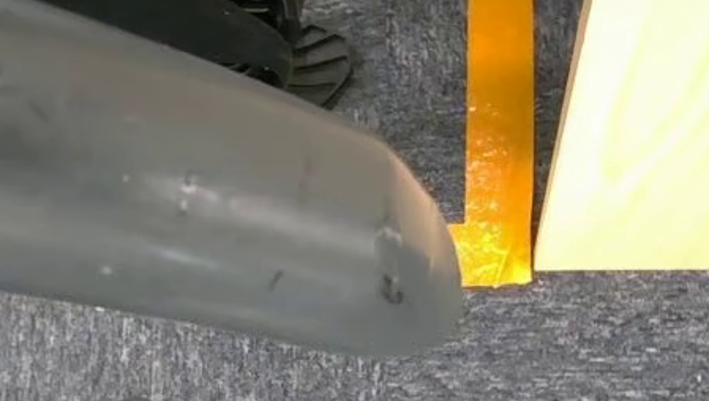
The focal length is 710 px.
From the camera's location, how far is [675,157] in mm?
388

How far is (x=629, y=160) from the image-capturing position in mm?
392

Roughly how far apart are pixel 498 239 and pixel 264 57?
402mm

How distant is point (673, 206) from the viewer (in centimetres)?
46.0

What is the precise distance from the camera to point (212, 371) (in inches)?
27.00

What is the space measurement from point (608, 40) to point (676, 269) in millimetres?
392

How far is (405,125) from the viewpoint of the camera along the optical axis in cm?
72.4

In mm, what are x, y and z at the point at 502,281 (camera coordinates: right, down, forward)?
(128, 73, 651)

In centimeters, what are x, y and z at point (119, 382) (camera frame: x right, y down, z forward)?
(-24.6, 19.1, 70.1)

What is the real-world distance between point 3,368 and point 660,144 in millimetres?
690

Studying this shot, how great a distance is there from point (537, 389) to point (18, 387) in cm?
54.0

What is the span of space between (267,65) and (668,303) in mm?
435

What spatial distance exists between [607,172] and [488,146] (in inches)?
11.41

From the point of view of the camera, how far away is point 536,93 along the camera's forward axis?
700 mm

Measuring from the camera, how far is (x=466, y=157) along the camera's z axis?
2.288ft

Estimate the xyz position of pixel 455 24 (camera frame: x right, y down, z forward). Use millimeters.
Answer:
(96, -173, 745)

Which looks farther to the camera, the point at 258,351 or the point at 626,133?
the point at 258,351

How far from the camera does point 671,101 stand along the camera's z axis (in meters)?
0.33

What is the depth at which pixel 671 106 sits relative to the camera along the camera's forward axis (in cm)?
33.3
